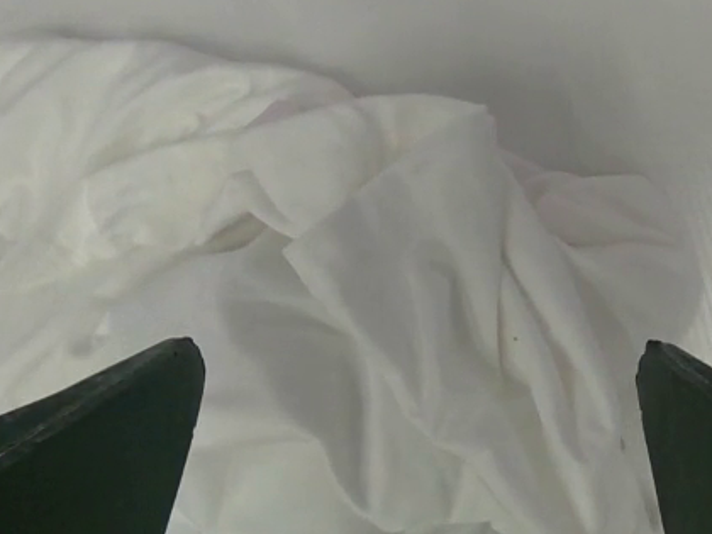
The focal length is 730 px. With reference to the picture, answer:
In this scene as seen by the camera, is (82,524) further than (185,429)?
No

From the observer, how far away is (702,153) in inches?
9.58

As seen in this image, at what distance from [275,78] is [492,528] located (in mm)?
194

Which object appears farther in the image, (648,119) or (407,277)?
(648,119)

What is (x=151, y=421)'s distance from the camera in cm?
13.0

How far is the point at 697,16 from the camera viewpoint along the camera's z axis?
242mm

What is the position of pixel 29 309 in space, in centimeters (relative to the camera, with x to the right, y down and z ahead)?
(-14.5, 1.9, 34.3)

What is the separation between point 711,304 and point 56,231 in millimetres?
274

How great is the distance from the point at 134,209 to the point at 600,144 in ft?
0.638

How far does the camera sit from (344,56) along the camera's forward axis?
28.8 cm

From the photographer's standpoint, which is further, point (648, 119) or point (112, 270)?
point (112, 270)

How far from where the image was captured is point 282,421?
229mm

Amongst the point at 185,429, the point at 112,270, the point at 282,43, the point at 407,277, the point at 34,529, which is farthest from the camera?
the point at 112,270

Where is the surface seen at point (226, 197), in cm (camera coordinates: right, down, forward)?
(-4.9, -2.7, 29.0)

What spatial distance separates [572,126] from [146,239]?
0.182 metres

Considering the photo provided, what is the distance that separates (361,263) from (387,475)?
2.82 inches

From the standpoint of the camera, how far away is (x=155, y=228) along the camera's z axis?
0.319 meters

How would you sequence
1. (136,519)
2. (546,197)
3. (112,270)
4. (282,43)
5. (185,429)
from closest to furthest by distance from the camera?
1. (136,519)
2. (185,429)
3. (546,197)
4. (282,43)
5. (112,270)

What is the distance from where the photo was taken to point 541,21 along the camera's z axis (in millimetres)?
261

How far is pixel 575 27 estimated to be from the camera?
0.257 metres

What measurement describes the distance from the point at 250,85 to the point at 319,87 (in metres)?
0.030

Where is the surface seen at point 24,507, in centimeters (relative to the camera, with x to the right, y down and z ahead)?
(-4.1, 3.0, 9.4)

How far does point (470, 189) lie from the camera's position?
216 mm
